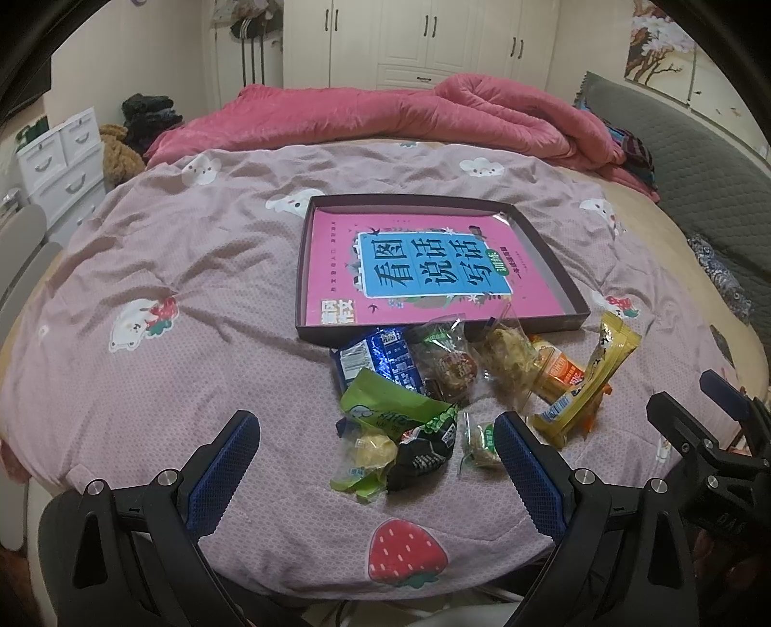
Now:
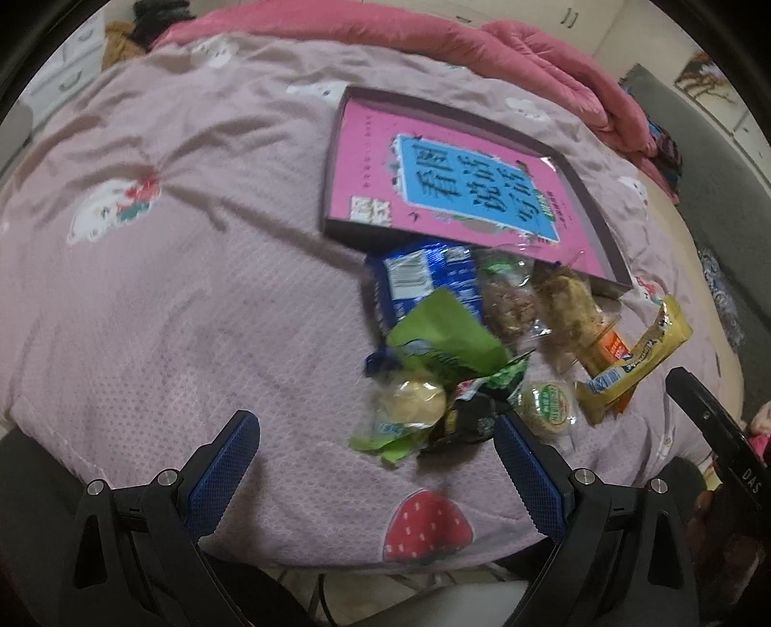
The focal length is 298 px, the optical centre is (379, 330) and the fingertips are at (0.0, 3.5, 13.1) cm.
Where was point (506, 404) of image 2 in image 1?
[442, 443]
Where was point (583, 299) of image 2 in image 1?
[517, 344]
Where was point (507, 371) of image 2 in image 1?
[438, 418]
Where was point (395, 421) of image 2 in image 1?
[359, 466]
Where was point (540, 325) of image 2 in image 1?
[488, 374]
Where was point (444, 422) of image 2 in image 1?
[393, 462]
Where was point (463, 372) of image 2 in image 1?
[411, 424]
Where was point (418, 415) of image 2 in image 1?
[373, 459]
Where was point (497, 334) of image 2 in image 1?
[441, 391]
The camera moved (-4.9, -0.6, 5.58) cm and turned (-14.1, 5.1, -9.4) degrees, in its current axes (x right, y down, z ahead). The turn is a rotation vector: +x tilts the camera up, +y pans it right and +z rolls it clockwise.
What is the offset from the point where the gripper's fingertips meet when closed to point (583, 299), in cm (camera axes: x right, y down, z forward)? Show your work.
Match in image 1: (517, 344)
Lens distortion: too large to triangulate
Depth by eye ≈ 16.8 cm
Right of the camera ≈ 13.9 cm
Down from the camera ≈ -2.1 cm
From the fingertips = (right, down, depth) - fingertips = (13.9, -2.1, 16.8) - (0.0, 3.5, 13.1) = (13.9, -5.6, 3.7) cm
Between the fingers? no
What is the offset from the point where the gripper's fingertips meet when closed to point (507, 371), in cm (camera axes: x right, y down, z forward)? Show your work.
Match in image 1: (438, 418)
Lens distortion: small
Without the rotation = (438, 418) rotated by (14.1, -5.1, 9.4) degrees = (400, 348)
Shift in x = 400 - 507 = -107 px
Pixels from centre = 400 - 379 = 21 px
Depth = (focal length · move right - pixels from centre · move ahead) / shift = (298 · (-4.9) - 21 · 5.58) / (-107) = (-1460.2 - 117.18) / (-107) = -1577.38 / (-107) = 14.7 cm
Right of the camera ≈ 6.9 cm
Down from the camera ≈ 2.2 cm
From the fingertips = (right, down, depth) - fingertips = (6.9, 2.2, 14.7) - (0.0, 3.5, 13.1) = (6.9, -1.3, 1.6) cm
Between the fingers? no
